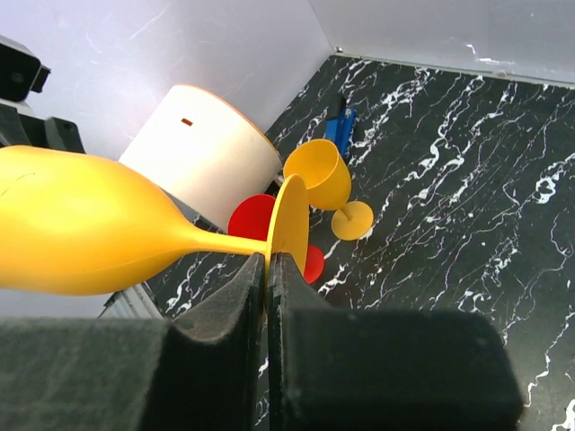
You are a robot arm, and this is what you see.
(1) From the camera, how far is the spot at <176, 277>?
Solution: 743 mm
(2) Estimate the camera's range to the spot at <353, 86>.
Solution: 768 mm
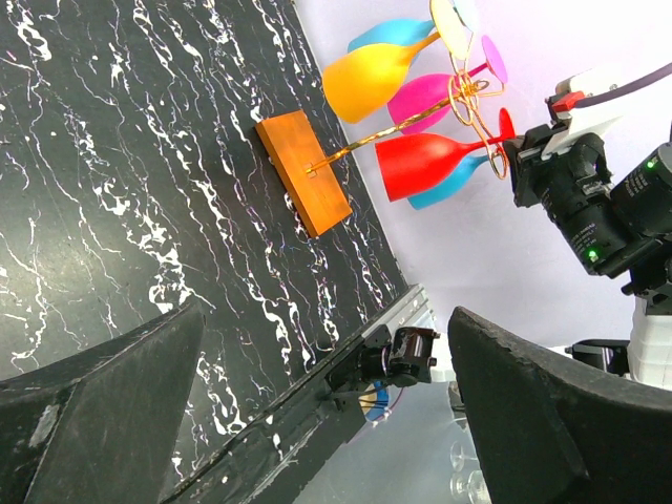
(3) From the camera, how far is the spot at <72, 82>?
Solution: 475 mm
(4) Estimate the camera's range to the spot at <232, 358>.
Solution: 545 mm
